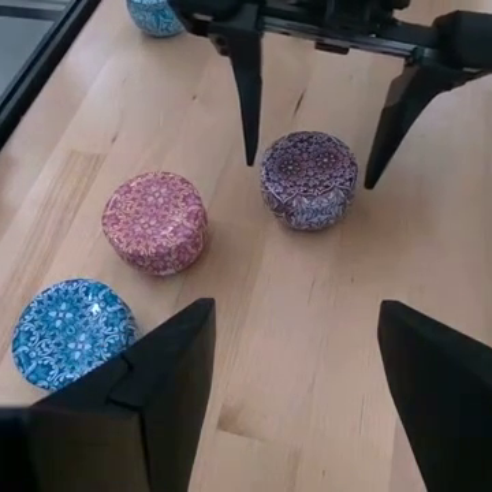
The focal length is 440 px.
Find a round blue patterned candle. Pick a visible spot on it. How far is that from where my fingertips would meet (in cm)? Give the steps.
Where the fingertips would meet: at (303, 318), depth ≈ 10.9 cm
Round blue patterned candle: at (75, 330), depth ≈ 23.6 cm
Ahead = object depth - fingertip depth = 23.6 - 10.9 = 12.7 cm
Right of the fingertips ≈ -10.9 cm
Down from the fingertips ≈ 2.8 cm
Distance = √(ahead² + right² + down²) = √(12.7² + (-10.9)² + 2.8²) = 17.0 cm
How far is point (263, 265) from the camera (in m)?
0.289
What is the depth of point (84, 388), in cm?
6.3
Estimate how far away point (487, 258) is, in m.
0.280
